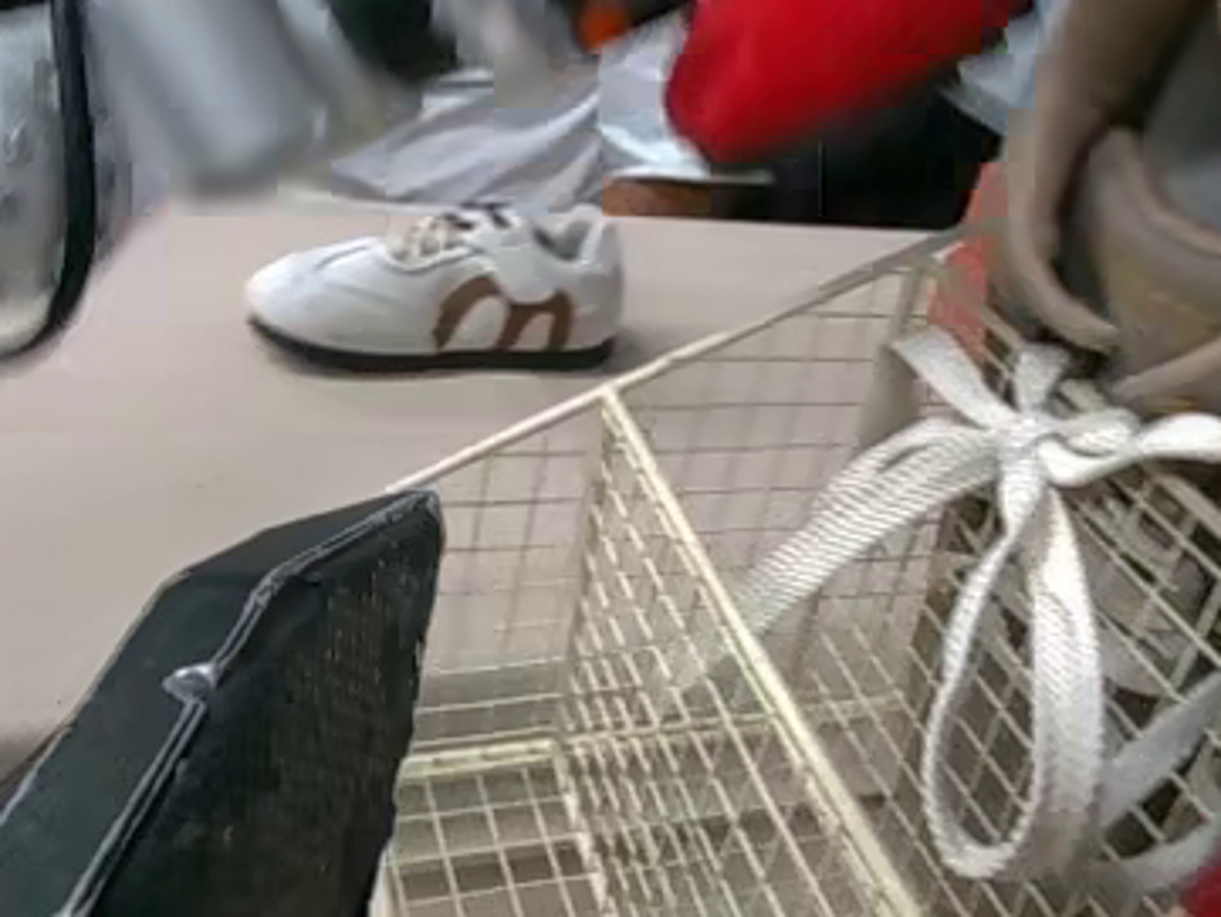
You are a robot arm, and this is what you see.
Q1. Taking depth into account, what's the distance between the white shoe at x=485, y=285 and the white shirt at x=542, y=150?
A. 0.61 m B. 0.40 m
A1. B.

Q2. how wide is the white shoe at x=485, y=285, more than 0.14 m?
A. Yes B. No
A2. B.

Q3. How long is the white shoe at x=485, y=285, measured along its longest visible side?
A. 0.08 m B. 0.28 m C. 0.15 m
A3. C.

Q4. what is distance of the white shirt at x=542, y=150 to the camera
A. 0.93 m B. 0.66 m
A4. A.

Q5. Could you estimate how far the white shoe at x=485, y=285 is from the camera?
A. 0.55 m B. 0.37 m
A5. A.

